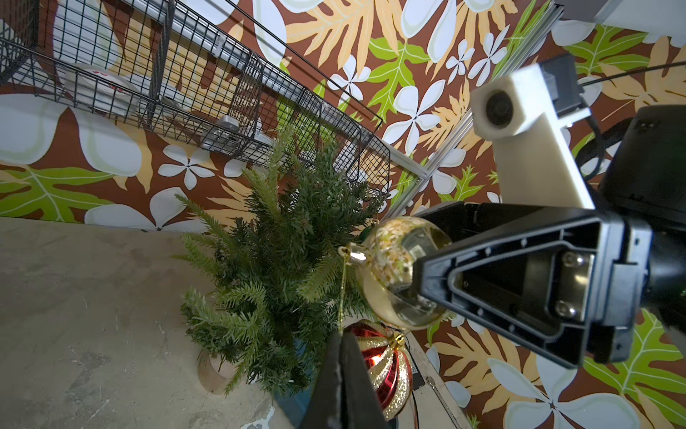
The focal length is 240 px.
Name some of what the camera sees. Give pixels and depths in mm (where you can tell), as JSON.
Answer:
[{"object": "tan pot", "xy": [213, 371]}, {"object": "gold ball", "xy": [389, 267], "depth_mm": 131}, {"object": "gold thread", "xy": [342, 293]}]

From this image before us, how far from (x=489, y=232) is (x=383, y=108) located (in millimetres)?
580

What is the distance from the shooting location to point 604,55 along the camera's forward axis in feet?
2.02

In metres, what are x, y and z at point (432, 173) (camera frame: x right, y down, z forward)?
(0.341, -0.136, 0.900)

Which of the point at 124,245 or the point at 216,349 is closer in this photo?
the point at 216,349

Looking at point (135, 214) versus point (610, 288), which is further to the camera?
point (135, 214)

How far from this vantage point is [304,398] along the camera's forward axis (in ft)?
1.25

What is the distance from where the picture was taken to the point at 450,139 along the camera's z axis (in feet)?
2.77

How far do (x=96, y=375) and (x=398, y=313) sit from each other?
425 millimetres

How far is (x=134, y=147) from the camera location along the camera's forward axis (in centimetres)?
42.0

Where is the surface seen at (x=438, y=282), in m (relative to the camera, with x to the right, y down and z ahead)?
(0.042, 0.028, 0.104)

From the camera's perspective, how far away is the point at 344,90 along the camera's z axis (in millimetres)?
499

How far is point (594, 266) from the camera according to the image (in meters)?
0.10

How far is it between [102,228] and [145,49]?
0.32 meters

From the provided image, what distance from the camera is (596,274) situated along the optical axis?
0.10 meters

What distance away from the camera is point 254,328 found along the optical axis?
0.24m

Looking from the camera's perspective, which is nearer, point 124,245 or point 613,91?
point 124,245

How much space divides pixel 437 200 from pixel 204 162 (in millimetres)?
735
